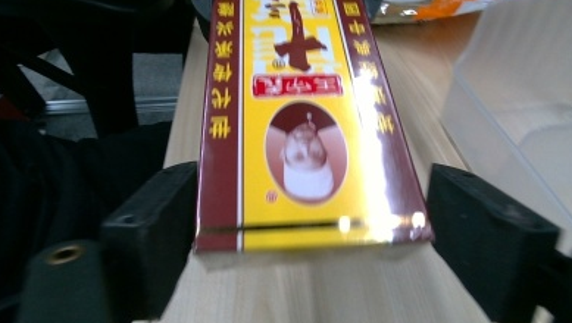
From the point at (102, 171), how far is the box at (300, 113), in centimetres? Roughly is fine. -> 28 centimetres
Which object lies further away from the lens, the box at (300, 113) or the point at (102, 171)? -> the point at (102, 171)
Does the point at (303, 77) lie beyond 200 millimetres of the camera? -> no
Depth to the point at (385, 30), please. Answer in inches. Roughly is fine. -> 14 inches
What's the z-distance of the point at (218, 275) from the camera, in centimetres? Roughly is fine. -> 18 centimetres
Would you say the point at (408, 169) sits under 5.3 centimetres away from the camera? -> no
